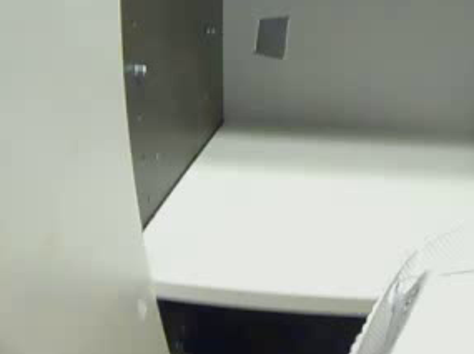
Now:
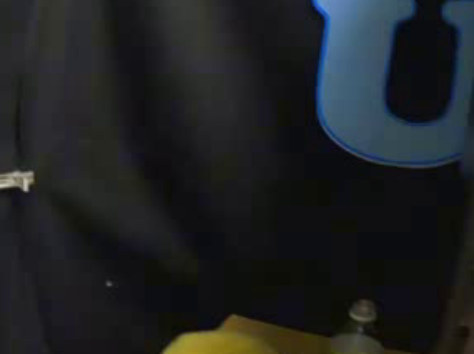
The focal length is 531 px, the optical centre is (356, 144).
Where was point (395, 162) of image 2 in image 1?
hidden
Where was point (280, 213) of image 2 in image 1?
hidden
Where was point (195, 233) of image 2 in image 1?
out of view
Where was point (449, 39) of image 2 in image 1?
out of view
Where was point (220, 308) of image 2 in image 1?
hidden
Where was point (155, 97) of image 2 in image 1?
out of view
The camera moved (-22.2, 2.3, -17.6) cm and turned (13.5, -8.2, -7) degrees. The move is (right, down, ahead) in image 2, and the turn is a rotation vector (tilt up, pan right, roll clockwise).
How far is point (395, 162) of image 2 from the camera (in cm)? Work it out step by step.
Match in image 1: hidden, so can't triangulate
Estimated depth ≈ 80.1 cm
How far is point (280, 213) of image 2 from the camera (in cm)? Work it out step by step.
Match in image 1: hidden, so can't triangulate
Estimated depth ≈ 84.2 cm
